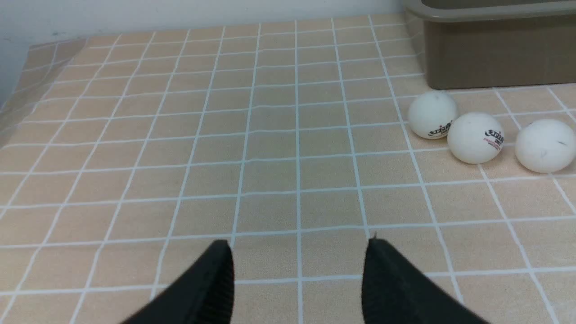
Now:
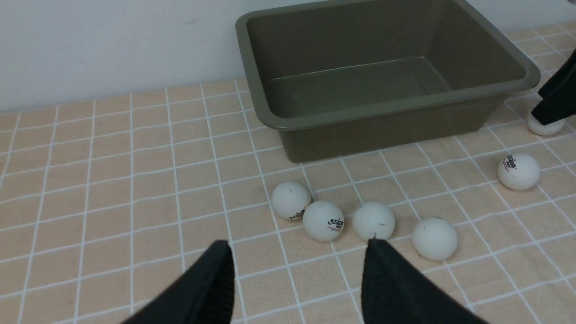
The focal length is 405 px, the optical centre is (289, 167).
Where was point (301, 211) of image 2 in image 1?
[447, 125]
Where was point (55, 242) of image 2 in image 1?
[169, 132]
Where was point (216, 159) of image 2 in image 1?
[342, 80]
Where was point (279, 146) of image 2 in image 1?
[417, 74]
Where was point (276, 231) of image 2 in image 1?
[409, 150]
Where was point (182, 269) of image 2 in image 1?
[296, 171]
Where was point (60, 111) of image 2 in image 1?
[192, 33]
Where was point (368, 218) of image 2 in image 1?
[540, 135]
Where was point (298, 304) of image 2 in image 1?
[434, 223]
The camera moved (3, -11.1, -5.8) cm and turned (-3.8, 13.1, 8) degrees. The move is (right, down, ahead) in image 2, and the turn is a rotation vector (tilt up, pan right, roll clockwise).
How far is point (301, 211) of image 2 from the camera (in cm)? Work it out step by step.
In image 1: (447, 125)
Lens distortion: small
Without the rotation = (447, 125) rotated by (3.8, -13.1, -8) degrees = (340, 86)
Parallax in y = 86 - 211 = -125 px
Pixels from centre = 86 - 167 = -81 px
Depth = (focal length * move down - pixels from centre * move ahead) / parallax = (405 * (-11.1) - (-81) * (-5.8)) / (-125) = (-4495.5 - 469.8) / (-125) = -4965.3 / (-125) = 39.7 cm
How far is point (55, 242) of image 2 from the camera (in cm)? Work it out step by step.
In image 1: (169, 132)
Lens distortion: small
Without the rotation = (169, 132) rotated by (3.8, -13.1, -8) degrees = (52, 126)
Parallax in y = 126 - 242 = -116 px
Pixels from centre = 126 - 167 = -41 px
Depth = (focal length * move down - pixels from centre * move ahead) / parallax = (405 * (-11.1) - (-41) * (-5.8)) / (-116) = (-4495.5 - 237.8) / (-116) = -4733.3 / (-116) = 40.8 cm
